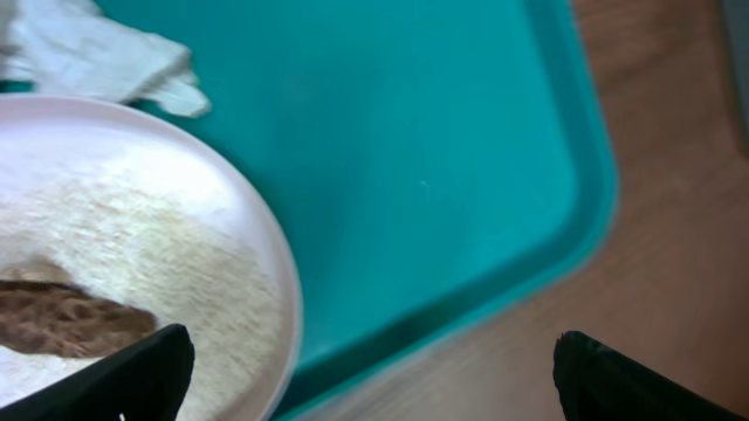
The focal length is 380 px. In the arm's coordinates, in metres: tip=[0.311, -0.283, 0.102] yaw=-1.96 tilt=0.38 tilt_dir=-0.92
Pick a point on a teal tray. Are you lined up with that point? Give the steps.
Teal tray: pixel (404, 122)
Where the gripper would land: (333, 249)
Offset right in the image ~ 0.037 m
Offset up in the image ~ 0.067 m
Image right, in the arm's axes = (cos(yaw), sin(yaw)) = (cos(-1.96), sin(-1.96)) = (-0.379, -0.925)
Image up, in the arm's axes = (-sin(yaw), cos(yaw)) = (0.925, -0.379)
Move = offset right * image right + offset up * image up = 0.037 * (-0.379, -0.925) + 0.067 * (0.925, -0.379) = (0.048, -0.060) m
Goal = tip + move = (0.311, -0.283) + (0.048, -0.060) = (0.359, -0.343) m
Distance to move = sqrt(0.048**2 + (-0.060)**2) = 0.077 m
Lined up (within 0.02 m)? 0.077 >= 0.02, so no
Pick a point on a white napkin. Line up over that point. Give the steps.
White napkin: pixel (87, 57)
Where the gripper would land: (333, 249)
Offset right in the image ~ -0.098 m
Offset up in the image ~ 0.085 m
Image right, in the arm's axes = (cos(yaw), sin(yaw)) = (cos(-1.96), sin(-1.96)) = (-0.379, -0.925)
Image up, in the arm's axes = (-sin(yaw), cos(yaw)) = (0.925, -0.379)
Move = offset right * image right + offset up * image up = -0.098 * (-0.379, -0.925) + 0.085 * (0.925, -0.379) = (0.116, 0.058) m
Goal = tip + move = (0.311, -0.283) + (0.116, 0.058) = (0.427, -0.225) m
Distance to move = sqrt(0.116**2 + 0.058**2) = 0.130 m
Lined up to begin with (within 0.02 m)? 0.130 >= 0.02, so no
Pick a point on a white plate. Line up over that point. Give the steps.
White plate: pixel (53, 122)
Where the gripper would land: (333, 249)
Offset right in the image ~ -0.113 m
Offset up in the image ~ 0.061 m
Image right, in the arm's axes = (cos(yaw), sin(yaw)) = (cos(-1.96), sin(-1.96)) = (-0.379, -0.925)
Image up, in the arm's axes = (-sin(yaw), cos(yaw)) = (0.925, -0.379)
Move = offset right * image right + offset up * image up = -0.113 * (-0.379, -0.925) + 0.061 * (0.925, -0.379) = (0.099, 0.081) m
Goal = tip + move = (0.311, -0.283) + (0.099, 0.081) = (0.410, -0.202) m
Distance to move = sqrt(0.099**2 + 0.081**2) = 0.128 m
Lined up to begin with (within 0.02 m)? 0.128 >= 0.02, so no
